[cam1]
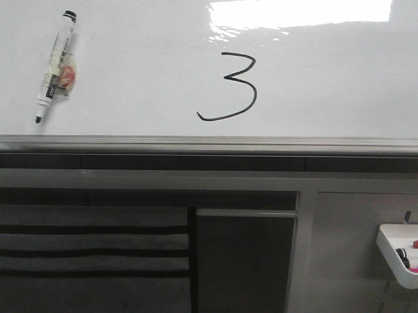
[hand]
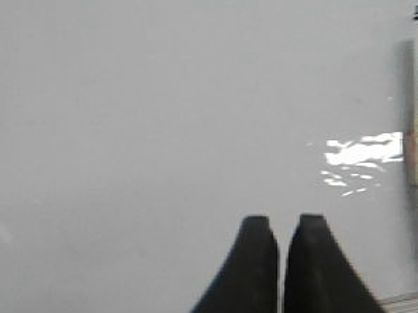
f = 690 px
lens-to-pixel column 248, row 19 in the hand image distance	15in.
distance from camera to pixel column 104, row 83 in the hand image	15in.
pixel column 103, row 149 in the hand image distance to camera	15in.
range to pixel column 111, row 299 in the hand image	15in.
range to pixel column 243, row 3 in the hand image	15in.
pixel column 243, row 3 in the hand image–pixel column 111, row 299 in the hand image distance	7in.
